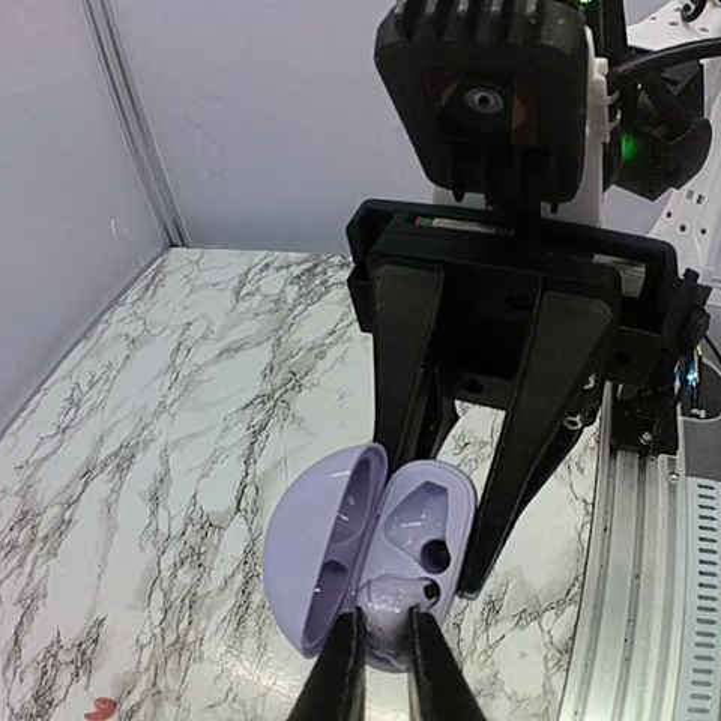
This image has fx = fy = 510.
From the tips of the fingers, how far forward along the approach axis is the case at [373, 549] (centimeters)? Number only.
Answer: 1.7
Aligning with the case at [373, 549]. Lateral correction? Vertical correction (centimeters)? Number only. Count right and up as positive.
Answer: -0.3, 0.8
How far back from the lens is the lavender earbud at [389, 609] (centimeters)? Number only.
Answer: 9.4
Alignment to the lavender earbud at [389, 609], two components please: lateral and vertical. [centimeters] Number only. Positive means right and up.
Answer: 0.1, 0.5
